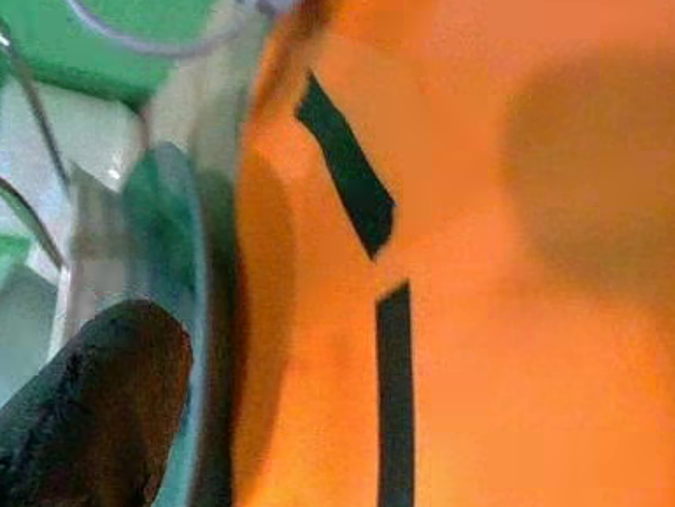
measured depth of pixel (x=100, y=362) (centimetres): 7.8
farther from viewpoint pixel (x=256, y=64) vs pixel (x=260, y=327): pixel (x=256, y=64)
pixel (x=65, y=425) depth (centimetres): 6.9
